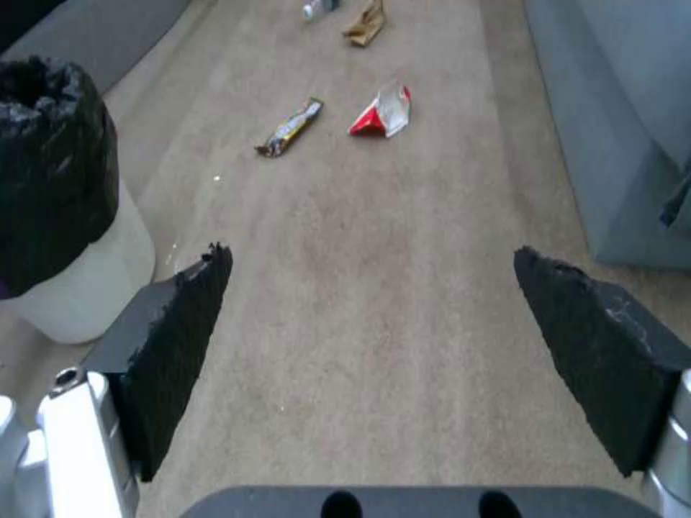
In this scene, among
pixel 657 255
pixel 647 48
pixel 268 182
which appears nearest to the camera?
pixel 647 48

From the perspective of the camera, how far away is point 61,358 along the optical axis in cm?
58.1

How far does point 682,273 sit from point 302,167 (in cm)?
66.5

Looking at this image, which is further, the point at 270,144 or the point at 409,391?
the point at 270,144

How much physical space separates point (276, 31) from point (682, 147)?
1.072m

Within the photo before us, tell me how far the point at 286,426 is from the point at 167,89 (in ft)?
2.951

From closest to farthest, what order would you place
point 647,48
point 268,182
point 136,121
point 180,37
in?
point 647,48, point 268,182, point 136,121, point 180,37

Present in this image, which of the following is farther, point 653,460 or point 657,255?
point 657,255

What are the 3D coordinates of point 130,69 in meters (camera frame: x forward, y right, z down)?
(1.124, -0.701, -0.467)

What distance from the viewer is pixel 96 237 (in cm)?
50.5

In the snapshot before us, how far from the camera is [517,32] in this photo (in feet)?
3.068

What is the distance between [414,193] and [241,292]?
352 mm

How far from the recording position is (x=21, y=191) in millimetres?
416

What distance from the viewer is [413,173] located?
706 mm

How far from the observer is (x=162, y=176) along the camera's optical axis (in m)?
0.809

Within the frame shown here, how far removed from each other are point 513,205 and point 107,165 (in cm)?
66.2

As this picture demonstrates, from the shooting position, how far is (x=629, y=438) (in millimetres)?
80

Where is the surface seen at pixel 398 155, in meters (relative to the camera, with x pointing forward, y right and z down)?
(0.738, 0.110, -0.167)

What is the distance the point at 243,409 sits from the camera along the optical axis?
1.638ft

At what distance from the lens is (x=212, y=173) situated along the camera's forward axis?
0.791 m

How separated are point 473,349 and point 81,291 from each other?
0.586 metres

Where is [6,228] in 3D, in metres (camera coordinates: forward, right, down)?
(0.422, -0.413, -0.030)

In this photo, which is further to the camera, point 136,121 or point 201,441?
point 136,121
